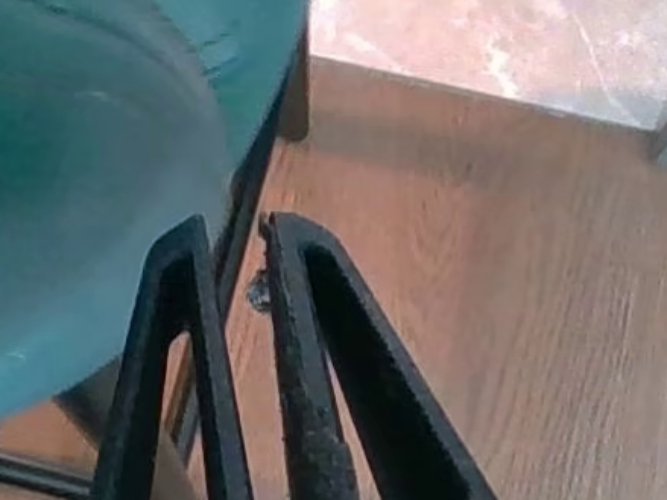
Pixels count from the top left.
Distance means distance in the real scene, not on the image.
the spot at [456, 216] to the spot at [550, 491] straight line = 243 millimetres.
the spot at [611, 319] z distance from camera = 872 millimetres.
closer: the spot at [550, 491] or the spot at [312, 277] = The spot at [312, 277].
